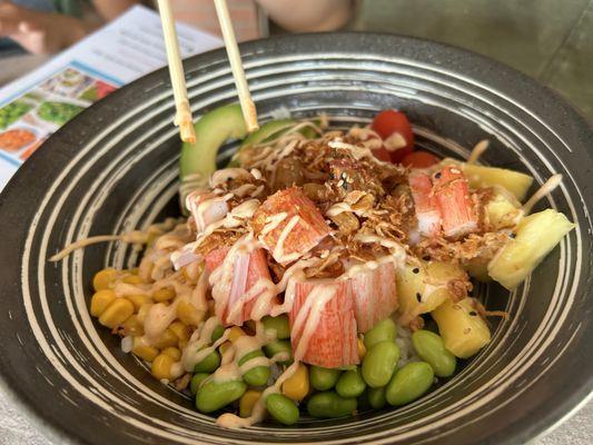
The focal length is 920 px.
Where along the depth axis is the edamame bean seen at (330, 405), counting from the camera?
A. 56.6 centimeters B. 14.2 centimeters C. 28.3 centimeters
C
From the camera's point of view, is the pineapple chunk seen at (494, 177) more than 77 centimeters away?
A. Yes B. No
B
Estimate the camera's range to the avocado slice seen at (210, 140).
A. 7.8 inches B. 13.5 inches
B
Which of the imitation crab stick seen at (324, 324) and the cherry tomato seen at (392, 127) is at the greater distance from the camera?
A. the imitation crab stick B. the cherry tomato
B
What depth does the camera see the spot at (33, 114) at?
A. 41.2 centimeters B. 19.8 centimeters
A
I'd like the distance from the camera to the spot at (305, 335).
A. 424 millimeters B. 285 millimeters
B
